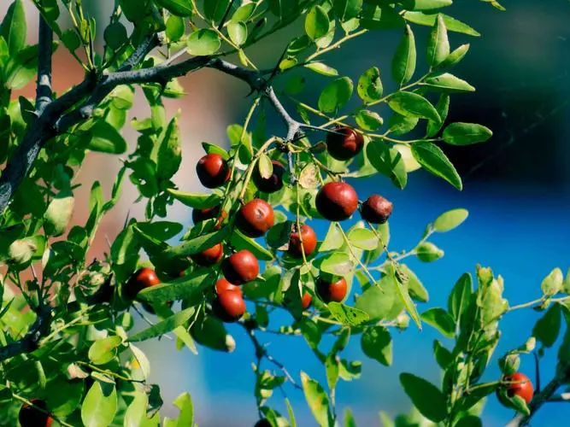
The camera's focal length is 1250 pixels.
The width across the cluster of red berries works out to 0.066 metres.
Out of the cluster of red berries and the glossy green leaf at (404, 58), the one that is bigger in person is the cluster of red berries.
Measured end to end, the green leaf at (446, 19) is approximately 0.029 metres.
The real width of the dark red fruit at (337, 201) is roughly 0.015 metres.
